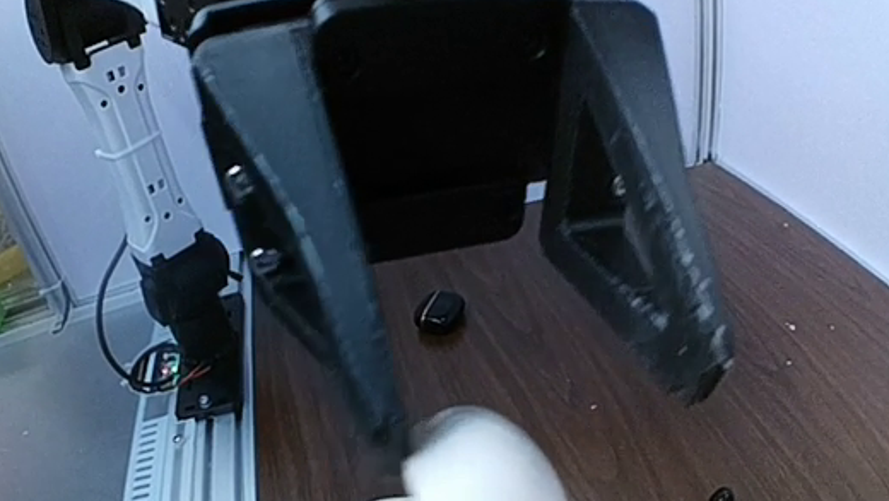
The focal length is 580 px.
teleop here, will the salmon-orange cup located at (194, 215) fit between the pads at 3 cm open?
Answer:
I can't answer that: there isn't a salmon-orange cup in the photo.
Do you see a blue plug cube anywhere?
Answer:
no
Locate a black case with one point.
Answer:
(440, 312)
